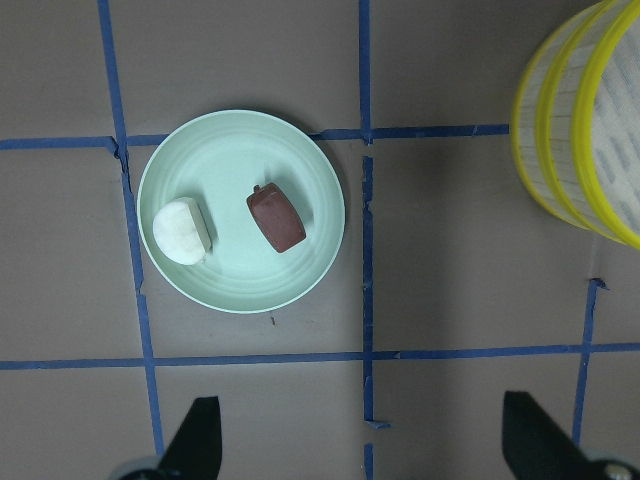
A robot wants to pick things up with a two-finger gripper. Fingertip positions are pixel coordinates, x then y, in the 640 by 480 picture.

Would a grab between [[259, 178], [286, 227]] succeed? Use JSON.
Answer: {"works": false, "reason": "finger_hits_object"}

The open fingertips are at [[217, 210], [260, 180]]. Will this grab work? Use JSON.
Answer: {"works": false, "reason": "finger_hits_object"}

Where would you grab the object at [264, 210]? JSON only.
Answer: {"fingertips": [[252, 225], [303, 197]]}

